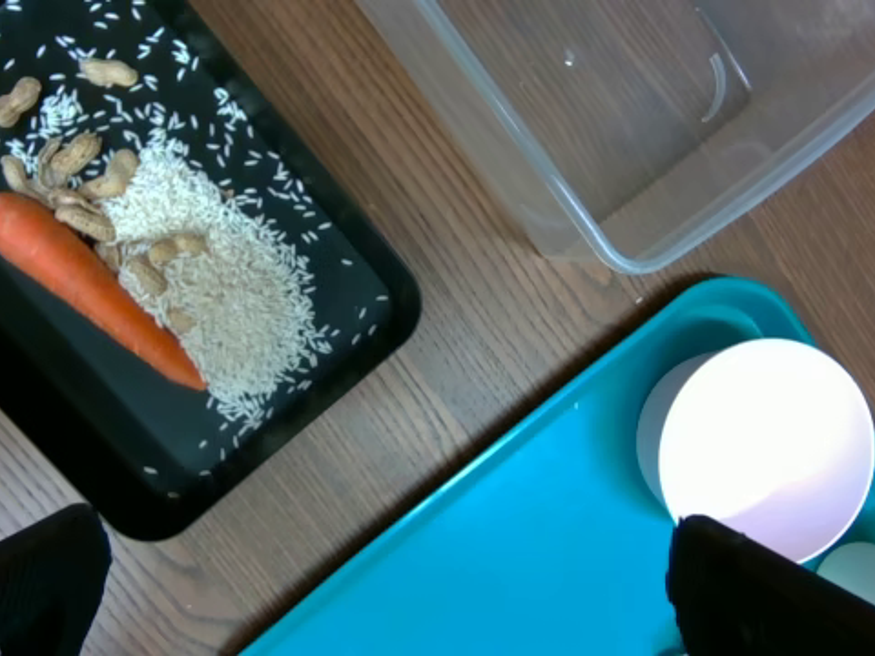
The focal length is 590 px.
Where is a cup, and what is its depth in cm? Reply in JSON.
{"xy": [755, 434], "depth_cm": 33.3}
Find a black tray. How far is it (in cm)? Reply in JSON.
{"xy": [42, 361], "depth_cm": 30.6}
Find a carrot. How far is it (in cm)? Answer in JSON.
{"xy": [33, 239], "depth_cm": 27.9}
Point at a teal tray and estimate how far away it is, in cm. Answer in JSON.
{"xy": [516, 571], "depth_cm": 33.7}
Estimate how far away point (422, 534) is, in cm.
33.0
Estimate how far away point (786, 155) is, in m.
0.245
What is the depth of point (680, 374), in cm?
31.5
